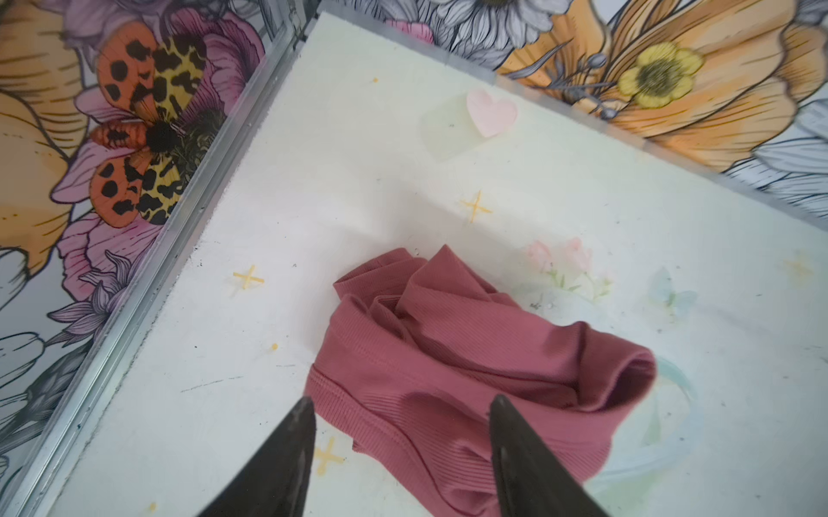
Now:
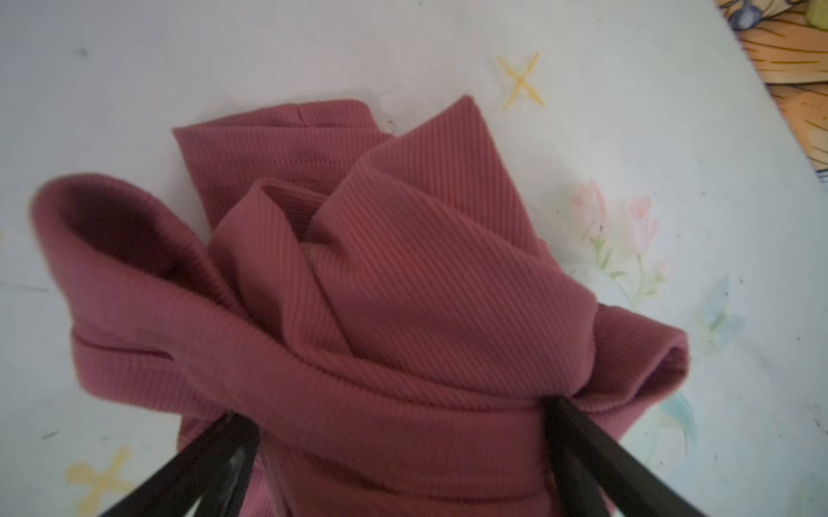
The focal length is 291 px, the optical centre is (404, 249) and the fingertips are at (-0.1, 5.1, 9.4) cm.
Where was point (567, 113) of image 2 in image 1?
[507, 211]
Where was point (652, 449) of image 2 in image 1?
[656, 404]
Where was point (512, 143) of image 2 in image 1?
[480, 237]
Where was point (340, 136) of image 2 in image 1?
[397, 265]
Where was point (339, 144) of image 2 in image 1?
[398, 269]
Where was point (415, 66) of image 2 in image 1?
[420, 220]
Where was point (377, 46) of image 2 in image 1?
[401, 217]
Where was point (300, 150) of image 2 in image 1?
[383, 276]
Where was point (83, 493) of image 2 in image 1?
[318, 463]
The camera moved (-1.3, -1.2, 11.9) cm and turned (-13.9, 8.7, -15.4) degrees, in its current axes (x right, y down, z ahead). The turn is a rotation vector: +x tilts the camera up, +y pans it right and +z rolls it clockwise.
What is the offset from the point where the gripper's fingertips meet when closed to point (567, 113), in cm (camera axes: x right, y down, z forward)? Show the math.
Same point in image 1: (507, 211)
Lens distortion: small
Corrected for the turn = (507, 211) rotated by (13.9, -8.7, 15.4) degrees = (479, 163)
Shift in x = 479 − 567 = -88 px
Pixels from centre = 479 − 404 = 75 px
Depth = (focal length × move right − pixels from centre × move ahead) ÷ shift = (291 × (-1.3) − 75 × 11.9) ÷ (-88) = (-378.3 − 892.5) ÷ (-88) = -1270.8 ÷ (-88) = 14.4 cm
Right of the camera ≈ 8.1 cm
Down from the camera ≈ -6.3 cm
From the fingertips = (right, down, depth) − fingertips = (8.1, -6.3, 14.4) − (-0.1, 5.1, 9.4) = (8.2, -11.4, 5.0) cm
Between the fingers? no
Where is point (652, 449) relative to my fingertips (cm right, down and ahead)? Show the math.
Same point in image 1: (656, 404)
Lens distortion: small
Corrected for the turn = (656, 404) rotated by (13.9, -8.7, 15.4) degrees = (536, 356)
Shift in x = 536 − 652 = -116 px
Pixels from centre = 536 − 404 = 132 px
Depth = (focal length × move right − pixels from centre × move ahead) ÷ shift = (291 × (-1.3) − 132 × 11.9) ÷ (-116) = (-378.3 − 1570.8) ÷ (-116) = -1949.1 ÷ (-116) = 16.8 cm
Right of the camera ≈ 14.4 cm
Down from the camera ≈ 10.8 cm
From the fingertips = (right, down, depth) − fingertips = (14.4, 10.8, 16.8) − (-0.1, 5.1, 9.4) = (14.5, 5.7, 7.4) cm
Between the fingers? no
